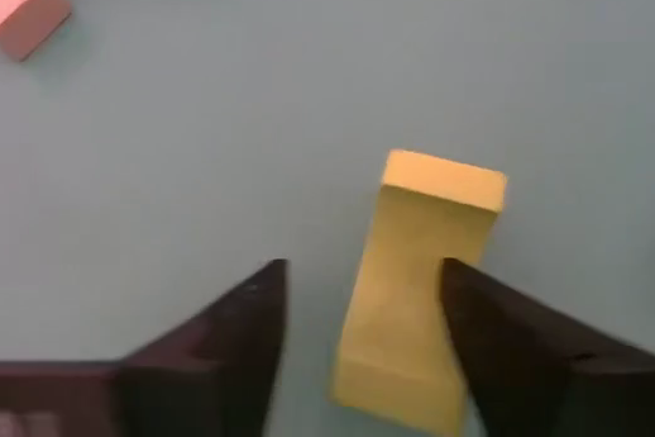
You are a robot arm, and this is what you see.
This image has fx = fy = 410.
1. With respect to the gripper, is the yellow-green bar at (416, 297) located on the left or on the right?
Should be right.
